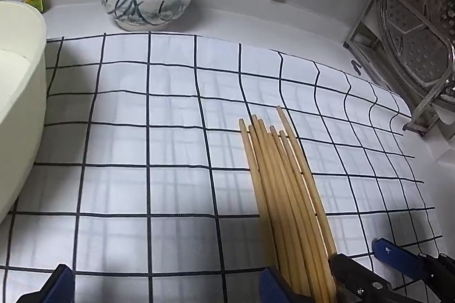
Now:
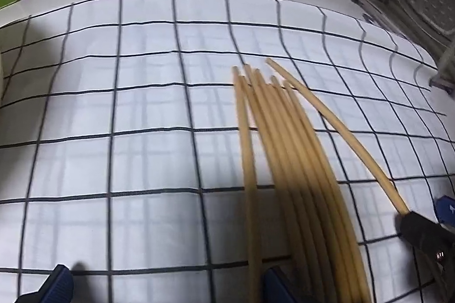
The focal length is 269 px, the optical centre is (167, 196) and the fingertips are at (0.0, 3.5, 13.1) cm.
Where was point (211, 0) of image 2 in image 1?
[226, 49]
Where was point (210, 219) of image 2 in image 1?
[223, 238]
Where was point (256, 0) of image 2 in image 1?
[263, 53]
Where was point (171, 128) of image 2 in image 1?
[195, 165]
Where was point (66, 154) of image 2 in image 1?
[110, 178]
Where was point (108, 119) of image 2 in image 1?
[143, 152]
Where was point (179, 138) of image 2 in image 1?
[201, 174]
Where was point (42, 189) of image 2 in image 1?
[91, 206]
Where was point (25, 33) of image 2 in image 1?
[58, 54]
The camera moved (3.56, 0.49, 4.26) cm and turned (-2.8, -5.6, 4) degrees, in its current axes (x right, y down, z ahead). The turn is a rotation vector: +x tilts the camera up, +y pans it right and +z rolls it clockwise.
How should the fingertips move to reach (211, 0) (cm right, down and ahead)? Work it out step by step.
In image 1: (226, 49)
Lens distortion: significant, but it mostly cancels in the depth
Without the rotation = (226, 49) rotated by (2.8, 5.6, -4) degrees = (245, 22)
Parallax in x = 245 - 211 = 34 px
Pixels from centre = 245 - 167 = 78 px
Depth = (focal length × move right - pixels from centre × move ahead) / parallax = (269 × 3.56 - 78 × 4.26) / 34 = (957.64 - 332.28) / 34 = 625.36 / 34 = 18.4 cm
Right of the camera ≈ 3.8 cm
Down from the camera ≈ -17.0 cm
From the fingertips = (right, down, depth) - fingertips = (3.8, -17.0, 18.4) - (0.0, 3.5, 13.1) = (3.8, -20.5, 5.3) cm
Between the fingers? no
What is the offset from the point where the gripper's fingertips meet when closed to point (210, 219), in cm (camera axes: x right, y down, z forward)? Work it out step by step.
In image 1: (223, 238)
Lens distortion: small
Without the rotation = (223, 238) rotated by (2.8, 5.6, -4) degrees = (253, 221)
Parallax in x = 253 - 210 = 43 px
Pixels from centre = 253 - 167 = 86 px
Depth = (focal length × move right - pixels from centre × move ahead) / parallax = (269 × 3.56 - 86 × 4.26) / 43 = (957.64 - 366.36) / 43 = 591.28 / 43 = 13.8 cm
Right of the camera = (x - centre x) × depth / focal length = (210 - 167) × 13.8 / 269 = 2.2 cm
Down from the camera = (y - centre y) × depth / focal length = (219 - 196) × 13.8 / 269 = 1.2 cm
From the fingertips = (right, down, depth) - fingertips = (2.2, 1.2, 13.8) - (0.0, 3.5, 13.1) = (2.2, -2.3, 0.7) cm
Between the fingers? no
